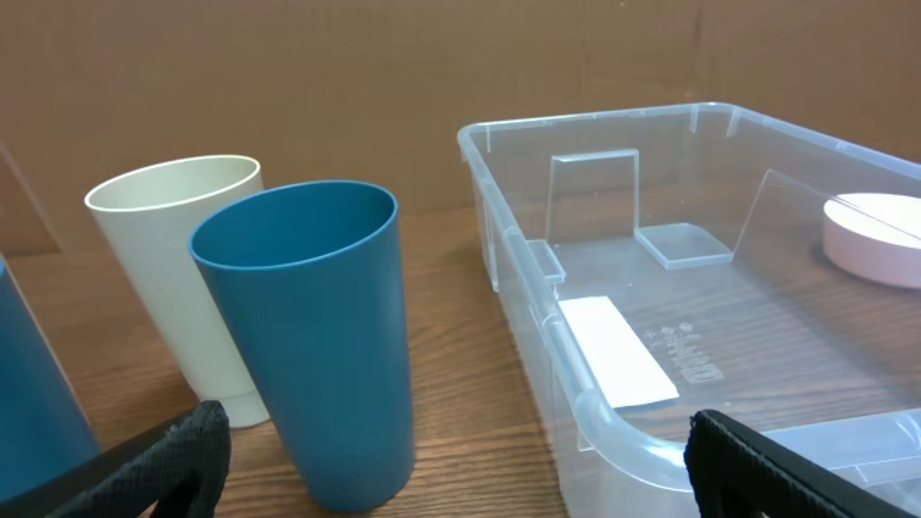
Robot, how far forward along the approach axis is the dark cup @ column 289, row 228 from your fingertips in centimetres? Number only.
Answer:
15.9
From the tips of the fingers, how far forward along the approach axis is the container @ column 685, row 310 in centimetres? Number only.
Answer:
26.9
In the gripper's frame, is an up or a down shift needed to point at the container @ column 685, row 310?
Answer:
down
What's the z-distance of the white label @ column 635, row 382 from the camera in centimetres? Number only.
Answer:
32.8
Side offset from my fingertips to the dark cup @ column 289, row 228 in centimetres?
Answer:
left 9.1
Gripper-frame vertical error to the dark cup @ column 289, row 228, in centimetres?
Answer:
down 2.1
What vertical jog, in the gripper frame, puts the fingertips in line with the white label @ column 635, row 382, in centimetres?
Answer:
down 14.9
